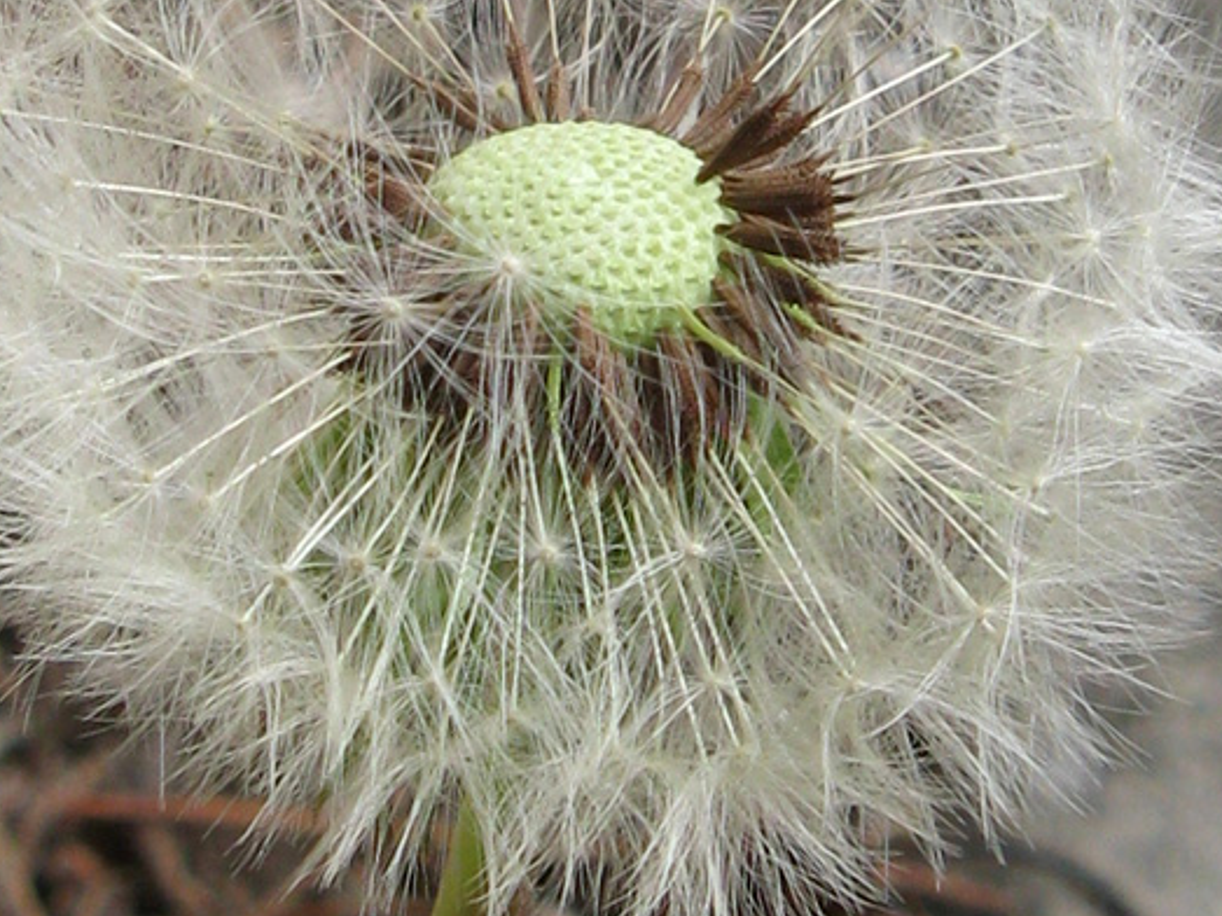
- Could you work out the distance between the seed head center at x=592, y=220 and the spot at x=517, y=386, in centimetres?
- 0.6 cm
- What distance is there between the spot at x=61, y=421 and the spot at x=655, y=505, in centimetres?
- 2.2 cm
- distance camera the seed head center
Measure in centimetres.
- 12.2 cm
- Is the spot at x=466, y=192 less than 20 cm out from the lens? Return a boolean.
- true
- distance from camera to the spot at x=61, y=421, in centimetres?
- 12.9 cm
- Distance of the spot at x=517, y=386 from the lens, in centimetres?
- 12.2 cm
